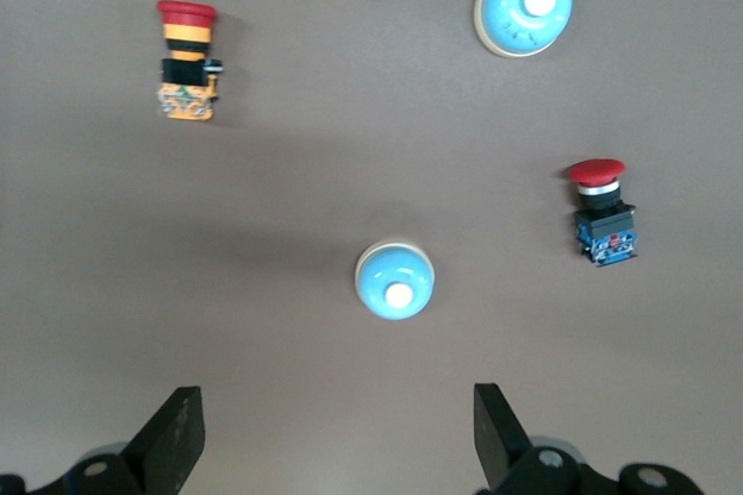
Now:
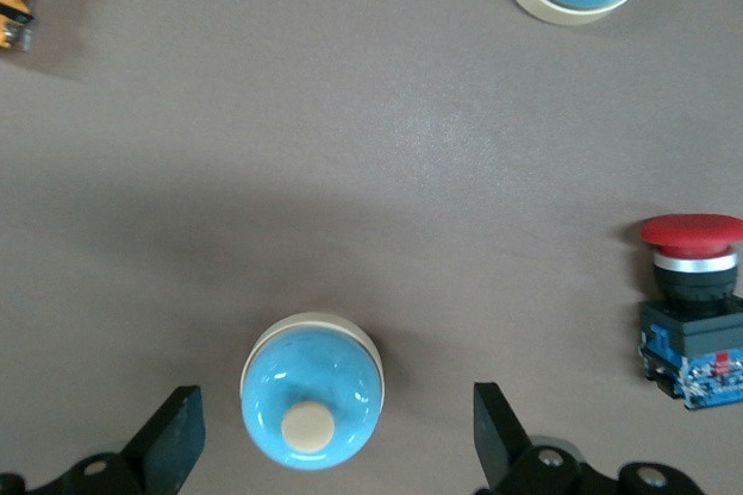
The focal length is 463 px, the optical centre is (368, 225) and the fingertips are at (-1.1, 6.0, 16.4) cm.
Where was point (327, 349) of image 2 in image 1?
[401, 258]
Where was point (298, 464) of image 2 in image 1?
[394, 316]
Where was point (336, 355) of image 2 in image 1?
[406, 260]
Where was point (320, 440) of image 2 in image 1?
[405, 303]
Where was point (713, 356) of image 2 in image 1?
[609, 237]
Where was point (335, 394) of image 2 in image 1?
[409, 279]
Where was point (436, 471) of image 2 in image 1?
[465, 317]
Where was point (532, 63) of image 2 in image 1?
[498, 82]
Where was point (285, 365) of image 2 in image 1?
[380, 269]
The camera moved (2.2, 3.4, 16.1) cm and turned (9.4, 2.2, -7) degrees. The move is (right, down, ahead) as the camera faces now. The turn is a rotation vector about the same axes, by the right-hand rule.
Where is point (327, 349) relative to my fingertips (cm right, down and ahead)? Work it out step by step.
Same point in image 1: (401, 258)
Lens distortion: small
Corrected for the turn = (401, 258) rotated by (-9.4, -2.2, 7) degrees = (375, 338)
Disparity in x = 375 - 327 = 48 px
Pixels from centre = 375 - 368 = 7 px
Depth = (focal length × move right - pixels from centre × move ahead) / disparity = (463 × 2.2 - 7 × 16.1) / 48 = (1018.6 - 112.7) / 48 = 905.9 / 48 = 18.9 cm
Right of the camera = (x - centre x) × depth / focal length = (327 - 368) × 18.9 / 463 = -1.7 cm
Down from the camera = (y - centre y) × depth / focal length = (349 - 225) × 18.9 / 463 = 5.1 cm
Offset = (right, down, depth) - fingertips = (-1.7, 5.1, 18.9) - (-1.1, 6.0, 16.4) = (-0.6, -0.9, 2.5) cm
Would closing now pinch that exact spot? no
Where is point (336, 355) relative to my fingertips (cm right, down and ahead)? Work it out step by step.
Same point in image 1: (406, 260)
Lens distortion: small
Corrected for the turn = (406, 260) rotated by (-9.4, -2.2, 7) degrees = (380, 341)
Disparity in x = 380 - 336 = 44 px
Pixels from centre = 380 - 368 = 12 px
Depth = (focal length × move right - pixels from centre × move ahead) / disparity = (463 × 2.2 - 12 × 16.1) / 44 = (1018.6 - 193.2) / 44 = 825.4 / 44 = 18.8 cm
Right of the camera = (x - centre x) × depth / focal length = (336 - 368) × 18.8 / 463 = -1.3 cm
Down from the camera = (y - centre y) × depth / focal length = (355 - 225) × 18.8 / 463 = 5.3 cm
Offset = (right, down, depth) - fingertips = (-1.3, 5.3, 18.8) - (-1.1, 6.0, 16.4) = (-0.2, -0.7, 2.4) cm
Would closing now pinch that exact spot? no
